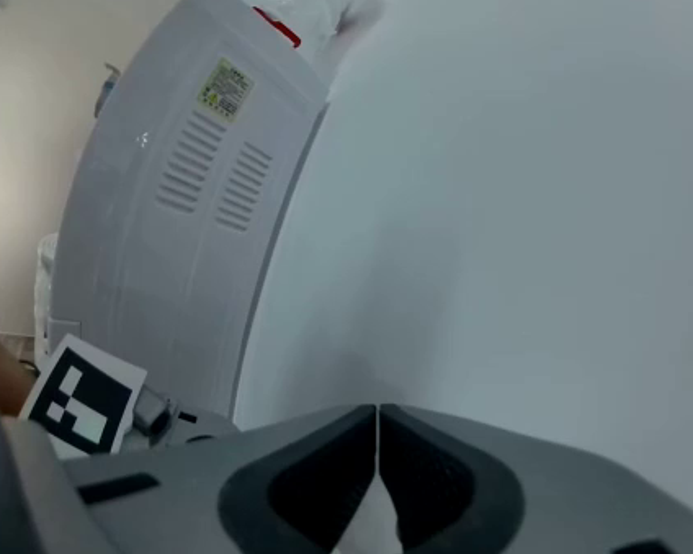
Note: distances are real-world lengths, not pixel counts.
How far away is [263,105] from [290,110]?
4.6cm

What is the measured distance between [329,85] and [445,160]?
0.295 metres

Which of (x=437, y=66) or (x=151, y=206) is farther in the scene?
(x=437, y=66)

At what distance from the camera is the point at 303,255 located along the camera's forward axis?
1.141 ft

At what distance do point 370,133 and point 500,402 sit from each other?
365mm

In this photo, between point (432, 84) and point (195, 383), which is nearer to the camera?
point (432, 84)

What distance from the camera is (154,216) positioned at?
24.7 cm

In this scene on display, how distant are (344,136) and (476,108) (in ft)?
0.627

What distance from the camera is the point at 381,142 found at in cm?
30.6

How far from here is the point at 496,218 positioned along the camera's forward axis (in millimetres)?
214

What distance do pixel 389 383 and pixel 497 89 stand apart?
373mm

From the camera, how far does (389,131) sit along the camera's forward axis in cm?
30.2

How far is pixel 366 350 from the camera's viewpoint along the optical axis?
270 mm

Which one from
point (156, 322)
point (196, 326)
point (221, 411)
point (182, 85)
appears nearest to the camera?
point (182, 85)

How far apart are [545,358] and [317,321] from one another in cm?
25.6

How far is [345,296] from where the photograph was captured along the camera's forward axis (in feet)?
0.975

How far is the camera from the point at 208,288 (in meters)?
0.319

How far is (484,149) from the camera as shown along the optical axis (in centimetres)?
22.8

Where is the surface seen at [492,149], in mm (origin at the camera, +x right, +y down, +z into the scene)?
(155, -141, 223)

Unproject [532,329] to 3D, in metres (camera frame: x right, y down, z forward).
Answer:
(0.165, 0.047, 0.182)

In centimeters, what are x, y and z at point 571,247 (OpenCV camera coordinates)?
(20.2, -2.9, 17.1)

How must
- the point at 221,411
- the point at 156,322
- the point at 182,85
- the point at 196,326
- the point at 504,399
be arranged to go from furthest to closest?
the point at 221,411, the point at 196,326, the point at 156,322, the point at 182,85, the point at 504,399

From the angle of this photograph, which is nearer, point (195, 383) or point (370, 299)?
point (370, 299)
